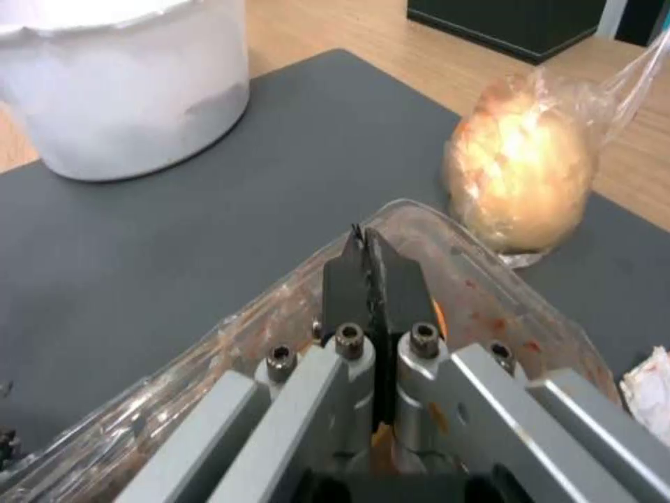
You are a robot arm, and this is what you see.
**Question:** What's the front-to-back distance from the spot at (445, 451) to the spot at (586, 235), relative to the camera?
Options: 16 cm | 11 cm
**Answer:** 11 cm

**Question:** Measure the straight-line distance from the white tissue at pixel (645, 383) to the spot at (264, 106).
Options: 31 cm | 20 cm
**Answer:** 31 cm

**Question:** Tell me the distance from the viewpoint to the spot at (241, 116).
Options: 32 cm | 20 cm
**Answer:** 32 cm

**Question:** camera distance: the white tissue at pixel (645, 383) less than the spot at (65, 219)?
Options: Yes | No
**Answer:** Yes

